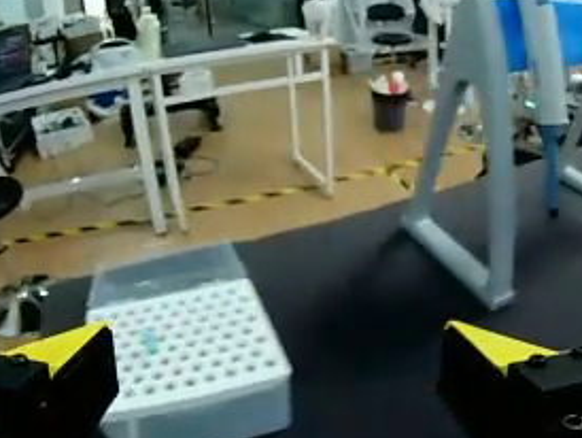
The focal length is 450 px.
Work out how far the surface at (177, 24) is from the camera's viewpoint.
17.3 feet.
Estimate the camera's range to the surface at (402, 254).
Maybe 1.6 feet.
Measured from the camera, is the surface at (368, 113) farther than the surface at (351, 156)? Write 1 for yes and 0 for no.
1
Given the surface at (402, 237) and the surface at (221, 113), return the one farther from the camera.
The more distant is the surface at (221, 113).
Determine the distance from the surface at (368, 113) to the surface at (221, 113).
approx 3.6 feet
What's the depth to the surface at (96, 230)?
It's about 6.6 feet away.
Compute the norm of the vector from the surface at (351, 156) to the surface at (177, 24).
Estimated: 12.8 feet.
